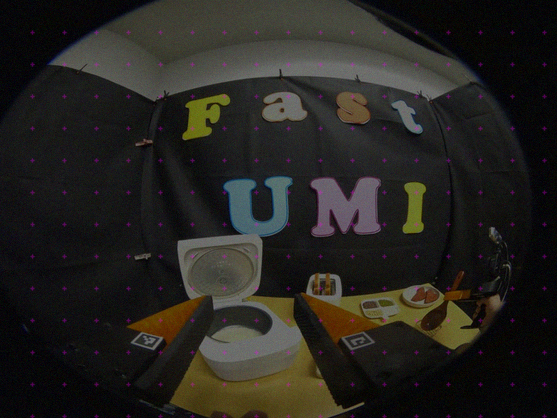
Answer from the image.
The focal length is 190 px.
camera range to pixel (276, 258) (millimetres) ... 865
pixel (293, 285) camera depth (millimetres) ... 860
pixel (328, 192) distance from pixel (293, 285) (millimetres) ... 544
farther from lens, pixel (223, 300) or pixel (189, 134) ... pixel (189, 134)
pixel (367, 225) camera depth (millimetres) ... 834
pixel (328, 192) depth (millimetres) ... 845
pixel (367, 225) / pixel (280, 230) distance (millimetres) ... 431
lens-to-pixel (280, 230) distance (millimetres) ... 865
